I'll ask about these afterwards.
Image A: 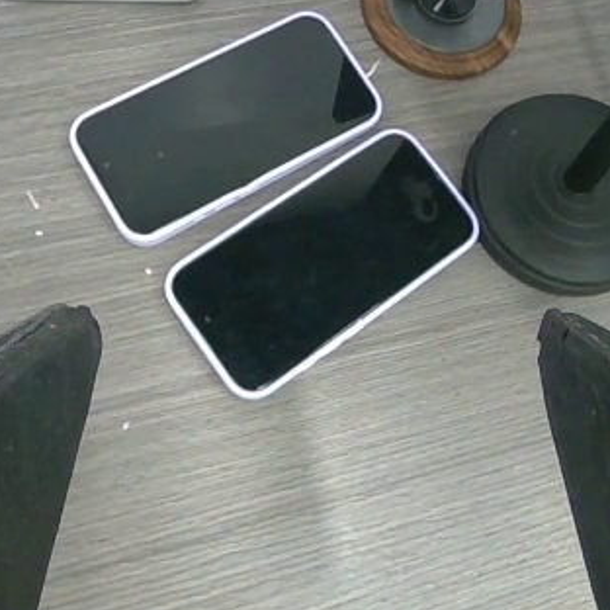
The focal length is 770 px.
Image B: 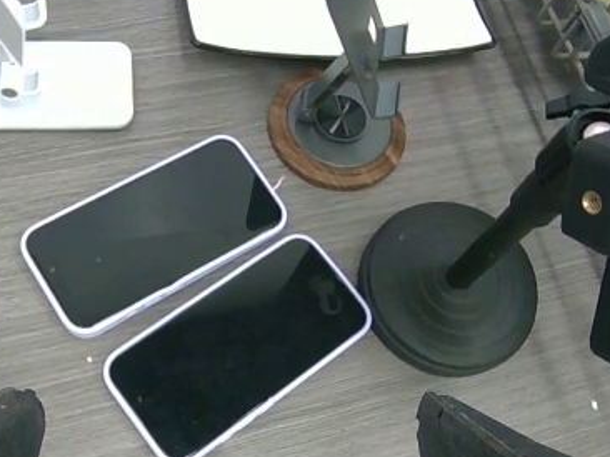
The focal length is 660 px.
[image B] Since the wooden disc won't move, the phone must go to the right in the image to meet it.
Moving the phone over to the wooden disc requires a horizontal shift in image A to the right.
